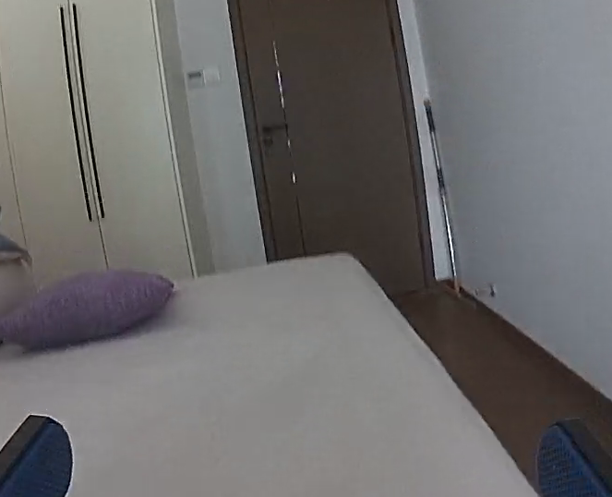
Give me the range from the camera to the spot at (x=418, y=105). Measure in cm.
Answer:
About 279.6cm from the camera.
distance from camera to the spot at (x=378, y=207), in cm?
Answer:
286.7cm from the camera.
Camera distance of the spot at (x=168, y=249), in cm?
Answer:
The depth is 235.9cm.
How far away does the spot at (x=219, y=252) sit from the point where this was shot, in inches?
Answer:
It's about 109.8in away.
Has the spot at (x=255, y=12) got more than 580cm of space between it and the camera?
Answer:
Nope
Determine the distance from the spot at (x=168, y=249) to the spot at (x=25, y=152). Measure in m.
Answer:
My estimate is 0.765m.
